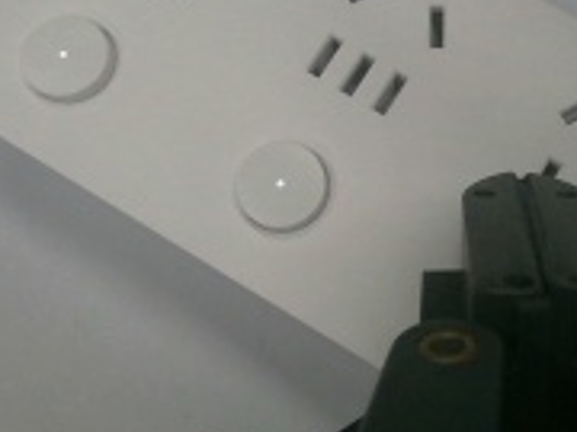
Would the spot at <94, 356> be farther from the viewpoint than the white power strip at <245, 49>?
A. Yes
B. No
A
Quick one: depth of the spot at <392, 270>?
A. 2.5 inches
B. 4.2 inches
B
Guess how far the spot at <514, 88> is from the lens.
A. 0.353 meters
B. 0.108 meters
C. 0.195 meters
B
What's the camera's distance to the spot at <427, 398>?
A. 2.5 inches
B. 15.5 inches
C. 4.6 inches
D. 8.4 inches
A
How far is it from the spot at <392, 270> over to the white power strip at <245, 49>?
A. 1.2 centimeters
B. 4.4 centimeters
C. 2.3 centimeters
B
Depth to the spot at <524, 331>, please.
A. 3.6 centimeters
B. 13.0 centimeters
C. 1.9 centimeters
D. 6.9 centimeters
D
